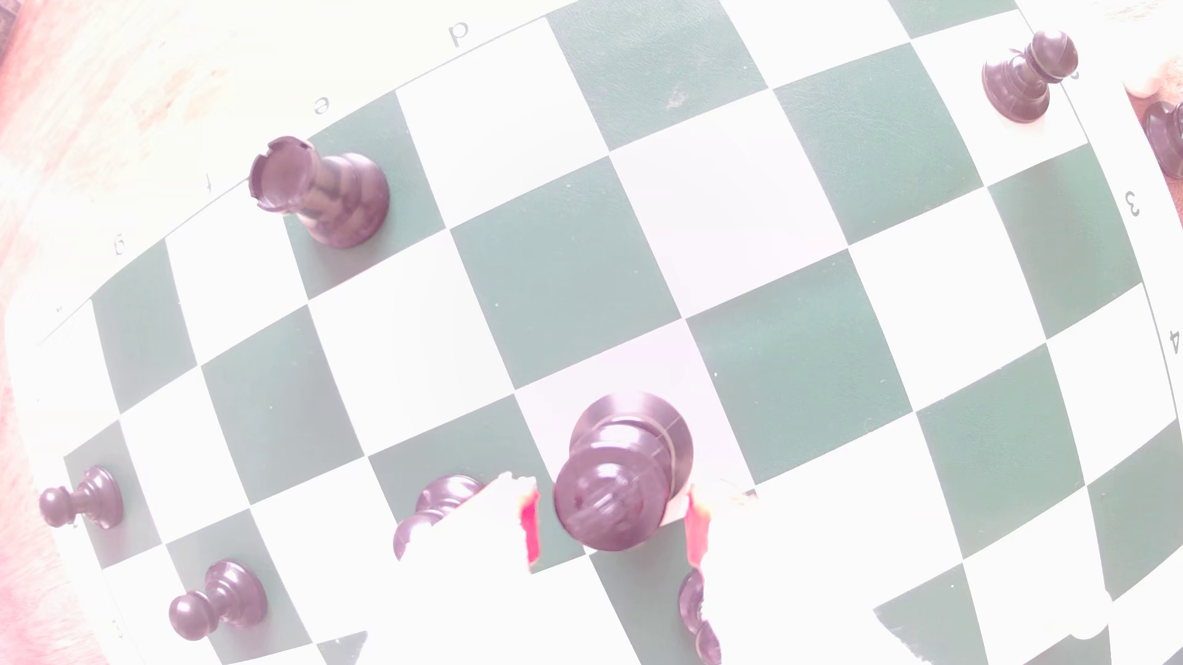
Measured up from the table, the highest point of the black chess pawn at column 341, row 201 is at 1.3 inches.
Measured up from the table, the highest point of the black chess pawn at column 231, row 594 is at 1.2 inches.
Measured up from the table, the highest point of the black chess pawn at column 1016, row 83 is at 1.2 inches.
